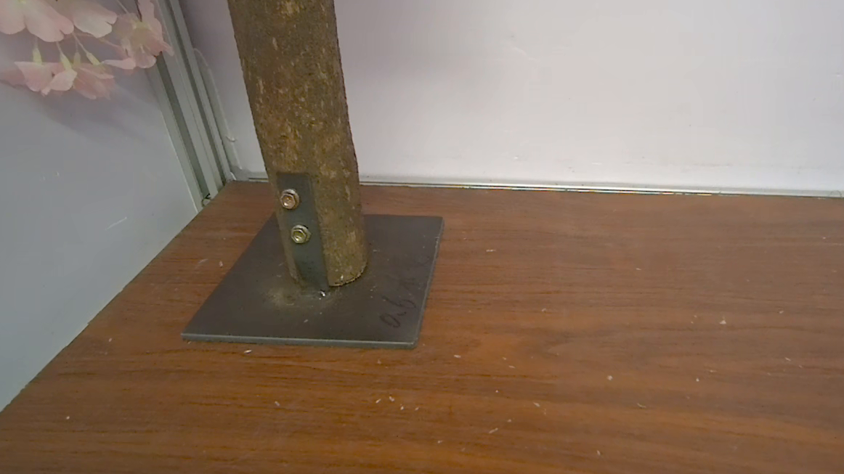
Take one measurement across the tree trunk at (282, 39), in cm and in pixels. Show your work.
Physical size ~ 4.8 cm
Endpoints: (237, 46), (335, 31)
Apparent size = sqrt((335 - 237)**2 + (46 - 31)**2) = 99 px
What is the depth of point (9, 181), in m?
0.31
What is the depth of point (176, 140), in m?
0.45
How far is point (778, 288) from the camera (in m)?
0.33
